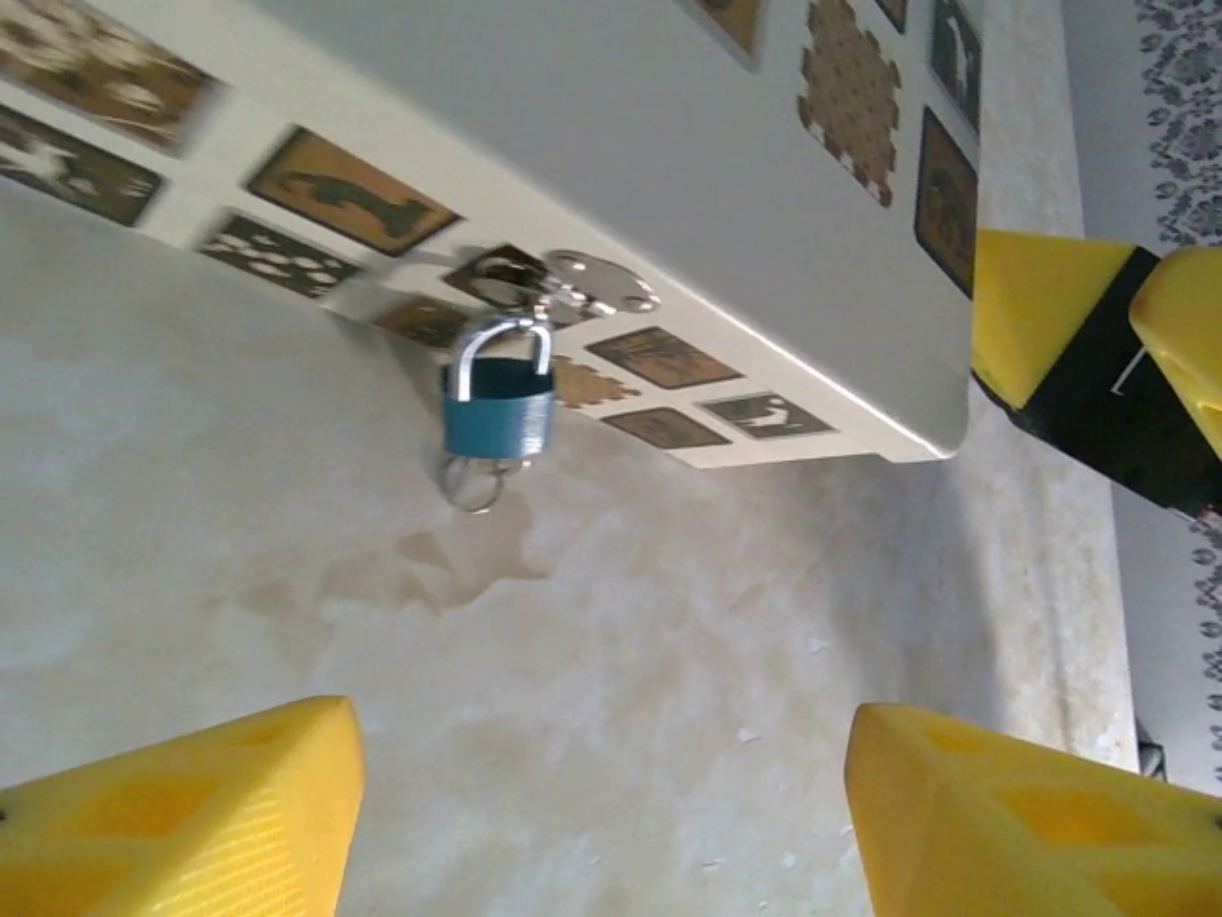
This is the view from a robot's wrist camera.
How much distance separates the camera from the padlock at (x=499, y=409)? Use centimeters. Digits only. 16.0
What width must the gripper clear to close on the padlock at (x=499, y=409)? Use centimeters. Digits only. 2.4
